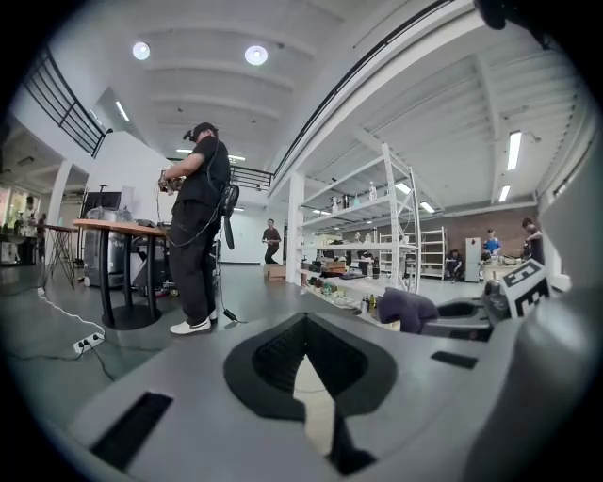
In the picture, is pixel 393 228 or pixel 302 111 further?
pixel 302 111

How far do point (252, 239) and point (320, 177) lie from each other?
3.615 metres

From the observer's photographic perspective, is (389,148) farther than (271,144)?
No

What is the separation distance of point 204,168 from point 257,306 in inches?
56.27

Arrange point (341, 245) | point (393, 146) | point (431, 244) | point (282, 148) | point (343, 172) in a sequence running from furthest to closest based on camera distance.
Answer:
point (282, 148) > point (431, 244) > point (343, 172) > point (393, 146) > point (341, 245)

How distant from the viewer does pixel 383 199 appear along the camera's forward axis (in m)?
1.157

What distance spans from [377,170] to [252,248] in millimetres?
5152

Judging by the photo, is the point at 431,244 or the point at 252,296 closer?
the point at 252,296

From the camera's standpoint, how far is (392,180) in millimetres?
1086

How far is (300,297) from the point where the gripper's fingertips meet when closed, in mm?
1911

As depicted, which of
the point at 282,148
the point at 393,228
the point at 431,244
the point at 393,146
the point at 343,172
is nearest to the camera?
the point at 393,228

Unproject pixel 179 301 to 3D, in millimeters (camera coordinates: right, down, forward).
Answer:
(-1417, 673, 1247)

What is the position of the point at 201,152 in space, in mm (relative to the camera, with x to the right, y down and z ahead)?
(-696, -612, 745)

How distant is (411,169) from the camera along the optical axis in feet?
4.505

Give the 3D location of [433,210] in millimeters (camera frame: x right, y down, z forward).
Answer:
(4309, -1081, 3680)

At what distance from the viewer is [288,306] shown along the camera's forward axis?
1.548 meters

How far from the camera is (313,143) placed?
2169 mm

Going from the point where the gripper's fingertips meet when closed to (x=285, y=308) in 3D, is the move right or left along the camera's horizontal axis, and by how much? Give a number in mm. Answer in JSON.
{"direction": "left", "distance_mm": 207}

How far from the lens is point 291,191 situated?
9.516ft

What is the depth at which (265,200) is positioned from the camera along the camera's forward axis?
4.883m

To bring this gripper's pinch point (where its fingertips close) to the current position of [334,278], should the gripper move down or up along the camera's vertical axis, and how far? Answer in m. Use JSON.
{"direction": "down", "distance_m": 0.398}

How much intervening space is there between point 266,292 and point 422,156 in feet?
12.634

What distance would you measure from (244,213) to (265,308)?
4.825 m

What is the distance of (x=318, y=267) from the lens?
2.218 meters

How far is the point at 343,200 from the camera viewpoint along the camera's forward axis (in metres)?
1.651

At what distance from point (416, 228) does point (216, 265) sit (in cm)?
300.1

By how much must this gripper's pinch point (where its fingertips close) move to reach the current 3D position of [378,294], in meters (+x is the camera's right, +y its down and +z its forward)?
(0.662, 0.410, 1.044)
